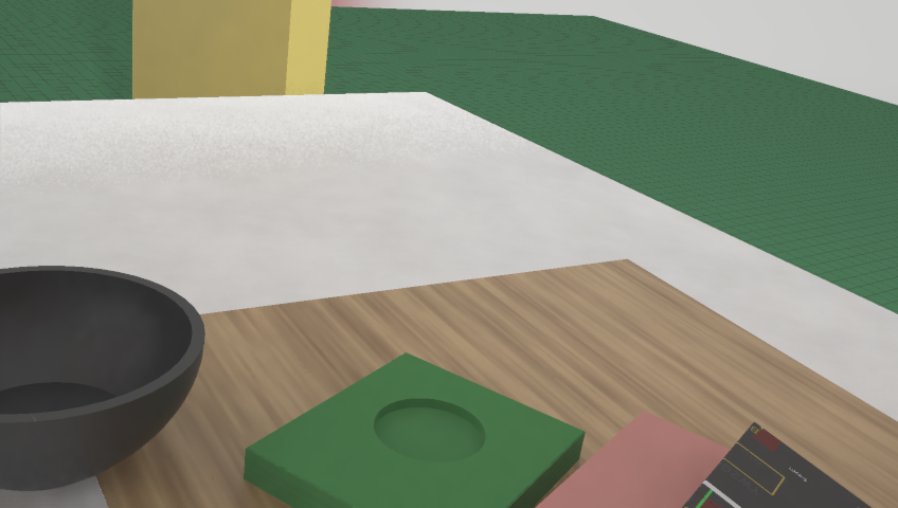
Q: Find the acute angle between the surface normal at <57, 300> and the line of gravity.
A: about 73°
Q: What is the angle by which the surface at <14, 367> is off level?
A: about 47°
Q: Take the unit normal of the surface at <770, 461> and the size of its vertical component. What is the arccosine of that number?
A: about 16°
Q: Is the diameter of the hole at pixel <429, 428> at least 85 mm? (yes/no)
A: no
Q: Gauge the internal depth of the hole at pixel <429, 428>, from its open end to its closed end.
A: about 4 mm
